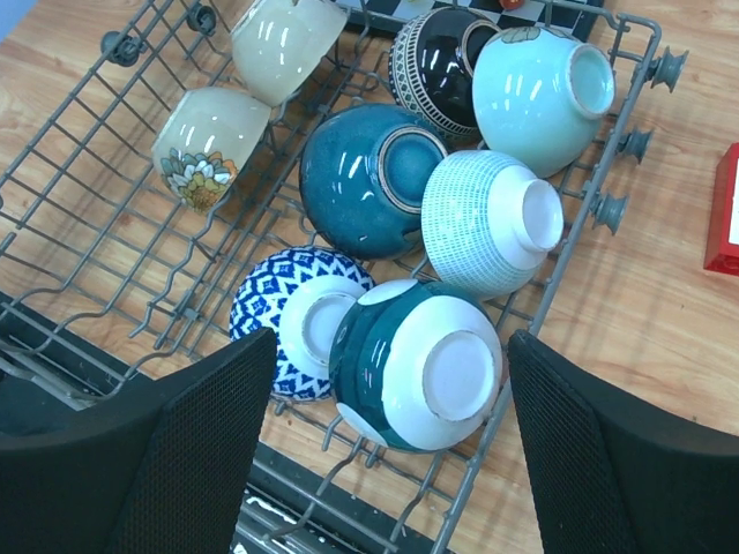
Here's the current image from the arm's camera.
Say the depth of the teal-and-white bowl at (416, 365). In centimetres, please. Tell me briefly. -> The depth is 27.8 centimeters.
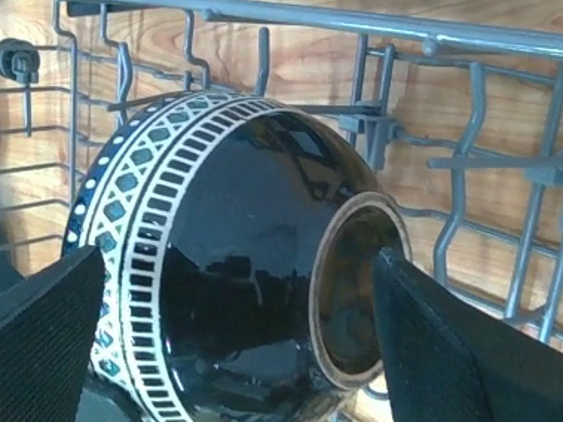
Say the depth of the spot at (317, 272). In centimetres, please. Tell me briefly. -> The depth is 16.0 centimeters.
